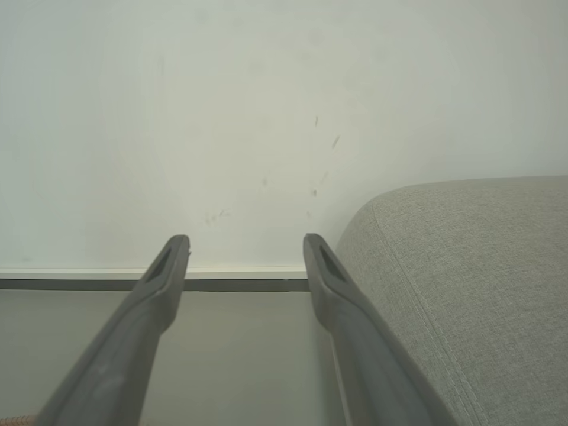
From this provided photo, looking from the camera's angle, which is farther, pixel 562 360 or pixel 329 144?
pixel 329 144

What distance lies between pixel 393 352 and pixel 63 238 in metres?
0.722

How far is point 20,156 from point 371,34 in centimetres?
62.5

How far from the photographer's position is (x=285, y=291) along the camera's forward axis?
25.16 inches

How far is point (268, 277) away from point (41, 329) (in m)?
0.524

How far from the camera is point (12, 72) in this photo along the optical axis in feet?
1.380

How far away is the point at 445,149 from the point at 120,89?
52.2 cm

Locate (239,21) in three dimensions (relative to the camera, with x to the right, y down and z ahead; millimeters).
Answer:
(-61, -260, 401)

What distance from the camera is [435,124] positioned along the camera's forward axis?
1.531ft

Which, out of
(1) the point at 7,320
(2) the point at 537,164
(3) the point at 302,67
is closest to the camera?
(3) the point at 302,67

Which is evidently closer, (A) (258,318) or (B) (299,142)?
(B) (299,142)

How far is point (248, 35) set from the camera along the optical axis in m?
0.409

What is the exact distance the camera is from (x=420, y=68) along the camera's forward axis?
0.429 meters

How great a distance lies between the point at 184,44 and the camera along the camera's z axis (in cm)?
41.1

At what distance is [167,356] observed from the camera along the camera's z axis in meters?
0.514

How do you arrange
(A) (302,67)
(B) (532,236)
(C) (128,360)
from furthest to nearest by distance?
1. (A) (302,67)
2. (B) (532,236)
3. (C) (128,360)

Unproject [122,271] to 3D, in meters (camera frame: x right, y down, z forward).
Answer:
(-0.370, 0.134, 0.616)

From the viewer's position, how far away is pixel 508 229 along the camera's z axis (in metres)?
0.263

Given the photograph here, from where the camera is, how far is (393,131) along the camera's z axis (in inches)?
18.58

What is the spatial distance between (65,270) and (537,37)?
3.139 ft

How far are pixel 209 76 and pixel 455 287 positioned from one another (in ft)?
1.349

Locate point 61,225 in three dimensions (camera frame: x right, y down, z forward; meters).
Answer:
(-0.471, 0.024, 0.561)

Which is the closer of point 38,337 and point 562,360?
point 562,360
